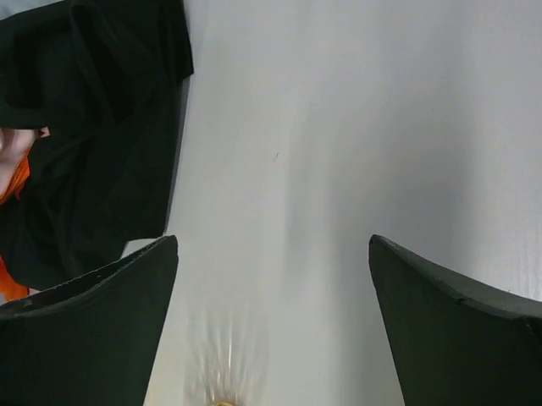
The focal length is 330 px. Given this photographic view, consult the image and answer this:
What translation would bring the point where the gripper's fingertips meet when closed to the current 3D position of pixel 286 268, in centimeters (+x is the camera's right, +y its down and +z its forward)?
(1.3, 4.5, 17.3)

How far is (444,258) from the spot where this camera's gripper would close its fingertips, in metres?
0.161

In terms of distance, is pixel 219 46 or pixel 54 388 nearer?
pixel 54 388

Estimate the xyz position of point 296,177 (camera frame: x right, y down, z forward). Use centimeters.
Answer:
(2.2, -2.8, 32.6)

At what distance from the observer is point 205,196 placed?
1.297 feet

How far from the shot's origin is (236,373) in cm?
34.4

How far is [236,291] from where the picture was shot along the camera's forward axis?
355 mm

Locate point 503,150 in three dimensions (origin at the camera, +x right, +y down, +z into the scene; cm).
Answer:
(16.1, -3.9, 23.1)

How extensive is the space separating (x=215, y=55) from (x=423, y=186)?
30.0cm

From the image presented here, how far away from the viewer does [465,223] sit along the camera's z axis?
0.786ft

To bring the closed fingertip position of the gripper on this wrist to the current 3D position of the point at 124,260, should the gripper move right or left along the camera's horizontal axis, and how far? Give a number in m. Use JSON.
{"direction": "left", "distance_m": 0.049}

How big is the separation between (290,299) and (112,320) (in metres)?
0.241

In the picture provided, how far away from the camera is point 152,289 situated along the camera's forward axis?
11.9cm

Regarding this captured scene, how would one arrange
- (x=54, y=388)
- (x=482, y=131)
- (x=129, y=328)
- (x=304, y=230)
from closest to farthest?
1. (x=54, y=388)
2. (x=129, y=328)
3. (x=482, y=131)
4. (x=304, y=230)

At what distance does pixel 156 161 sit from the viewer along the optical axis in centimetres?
41.3

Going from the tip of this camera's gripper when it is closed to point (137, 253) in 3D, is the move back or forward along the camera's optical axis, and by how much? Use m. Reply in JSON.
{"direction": "back", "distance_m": 0.029}

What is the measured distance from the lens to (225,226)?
1.223 ft

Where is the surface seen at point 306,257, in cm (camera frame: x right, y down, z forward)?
(2.9, 4.9, 31.1)

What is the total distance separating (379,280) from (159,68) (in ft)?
1.239

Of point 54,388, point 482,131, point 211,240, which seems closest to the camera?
point 54,388

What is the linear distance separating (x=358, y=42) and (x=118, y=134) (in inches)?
11.89

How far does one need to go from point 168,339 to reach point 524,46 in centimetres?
45.2

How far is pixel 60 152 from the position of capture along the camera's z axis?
1.507ft

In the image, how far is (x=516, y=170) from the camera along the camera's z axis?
0.225 metres

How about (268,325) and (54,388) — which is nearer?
(54,388)

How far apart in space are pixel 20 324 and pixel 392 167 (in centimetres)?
26.4
